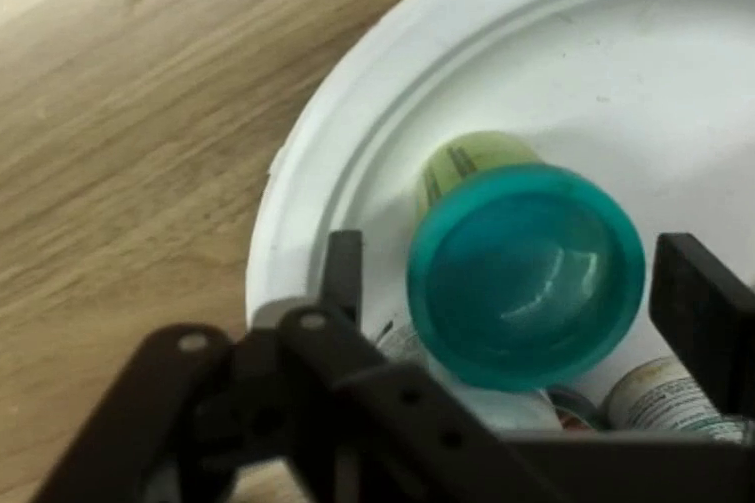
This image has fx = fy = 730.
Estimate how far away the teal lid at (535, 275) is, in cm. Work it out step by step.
True size ≈ 5.0 cm
Opposite edges: (407, 290), (643, 263)
Size in pixels = √((643 - 407)² + (290 - 263)²) = 238 px
Depth = focal length · true size / size in pixels = 730 · 5.0 / 238 = 15.3 cm
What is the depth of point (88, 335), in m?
0.218
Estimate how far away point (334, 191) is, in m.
0.186
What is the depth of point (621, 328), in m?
0.158
